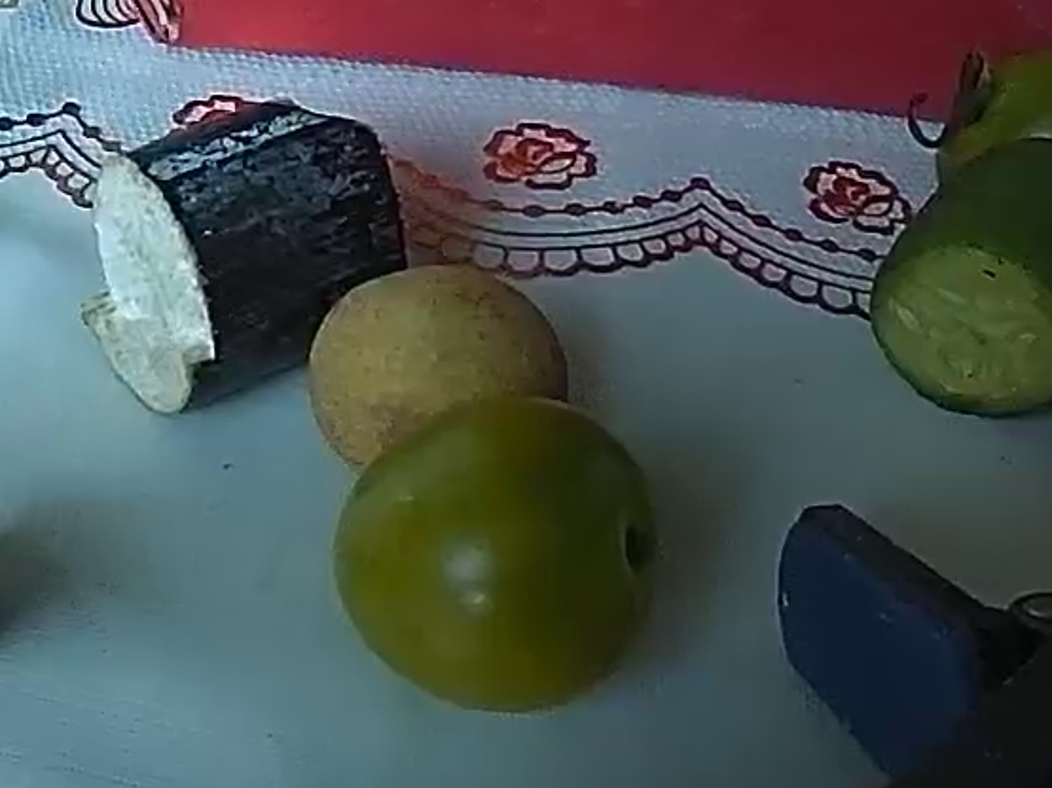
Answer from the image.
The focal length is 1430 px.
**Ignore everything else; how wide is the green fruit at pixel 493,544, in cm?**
3.2 cm

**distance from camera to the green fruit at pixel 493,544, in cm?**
13.6 cm

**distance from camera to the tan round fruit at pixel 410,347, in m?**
0.165 m

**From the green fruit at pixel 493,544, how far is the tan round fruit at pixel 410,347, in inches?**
1.4 in

